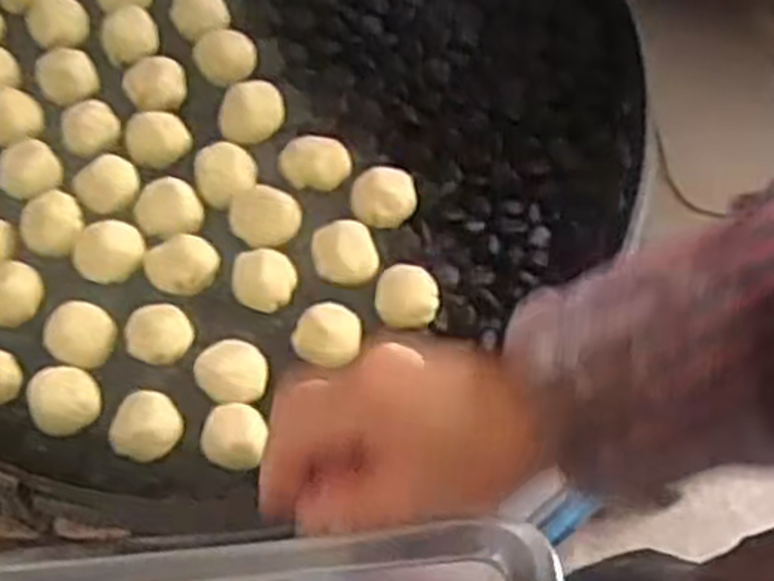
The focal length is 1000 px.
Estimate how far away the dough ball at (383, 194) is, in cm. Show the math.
Edges: (349, 198), (417, 198)
Real size ≈ 4.2 cm
Size in pixels = 417 − 349 = 68 px
Depth = focal length × real size ÷ size in pixels = 1000 × 4.2 ÷ 68 = 61.8 cm
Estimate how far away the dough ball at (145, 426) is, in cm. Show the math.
Edges: (108, 429), (184, 429)
Real size ≈ 4.3 cm
Size in pixels = 184 − 108 = 76 px
Depth = focal length × real size ÷ size in pixels = 1000 × 4.3 ÷ 76 = 56.6 cm
